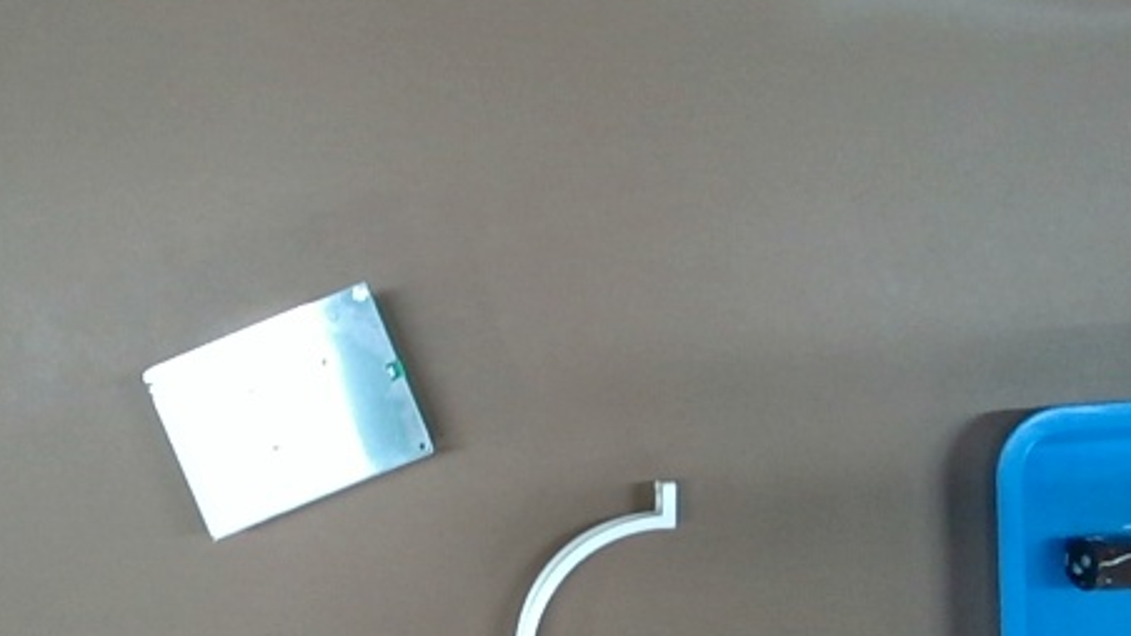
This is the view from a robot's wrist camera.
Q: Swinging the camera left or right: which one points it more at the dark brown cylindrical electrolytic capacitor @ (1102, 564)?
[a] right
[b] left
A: a
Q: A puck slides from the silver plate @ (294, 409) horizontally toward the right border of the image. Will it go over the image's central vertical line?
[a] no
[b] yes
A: b
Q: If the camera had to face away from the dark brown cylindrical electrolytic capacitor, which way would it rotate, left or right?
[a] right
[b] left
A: b
